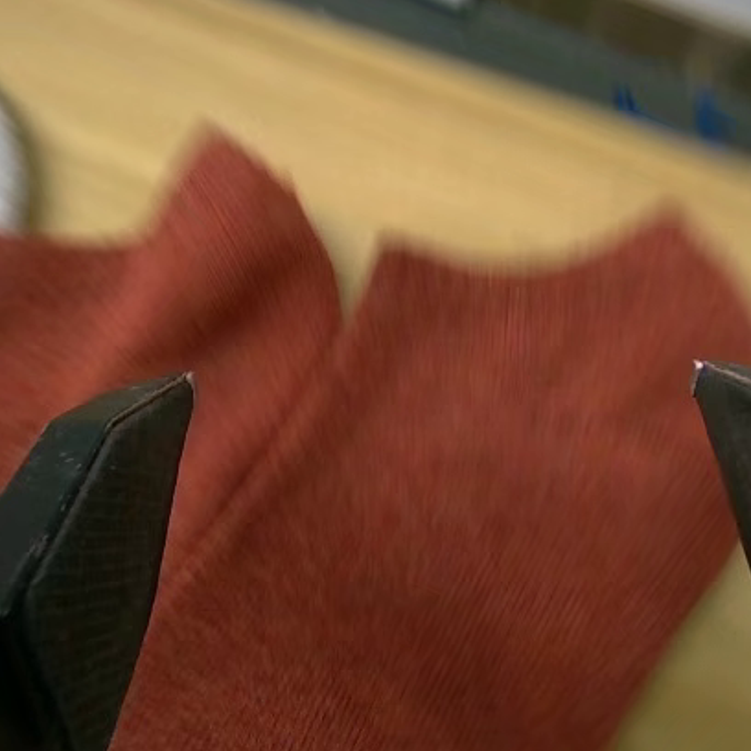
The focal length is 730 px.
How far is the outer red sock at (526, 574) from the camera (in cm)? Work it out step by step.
Real span ≈ 8.4 cm
Opposite edges: (289, 422), (658, 659)
Span in the image = √((658 - 289)² + (659 - 422)²) = 439 px
Depth = focal length × real span / span in the image = 730 × 8.4 / 439 = 14.0 cm
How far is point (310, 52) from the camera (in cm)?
20.6
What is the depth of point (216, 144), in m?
0.181
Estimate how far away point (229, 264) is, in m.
0.163
